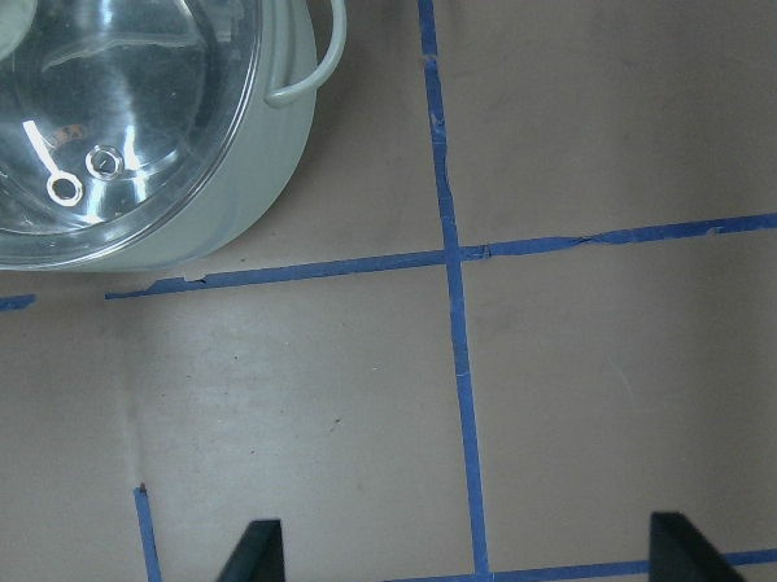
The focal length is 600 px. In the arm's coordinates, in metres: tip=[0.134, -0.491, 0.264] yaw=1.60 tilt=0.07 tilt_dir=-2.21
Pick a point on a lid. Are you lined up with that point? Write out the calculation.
Lid: pixel (125, 91)
Where the gripper would land: (456, 373)
Error right in the image ~ -0.195 m
Error up in the image ~ 0.182 m
Image right, in the arm's axes = (cos(yaw), sin(yaw)) = (cos(1.60), sin(1.60)) = (-0.029, 1.000)
Image up, in the arm's axes = (-sin(yaw), cos(yaw)) = (-1.000, -0.029)
Move = error right * image right + error up * image up = -0.195 * (-0.029, 1.000) + 0.182 * (-1.000, -0.029) = (-0.176, -0.200) m
Goal = tip + move = (0.134, -0.491) + (-0.176, -0.200) = (-0.042, -0.691) m
Distance to move = sqrt((-0.176)**2 + (-0.200)**2) = 0.266 m
Lined up (within 0.02 m)? 0.266 >= 0.02, so no
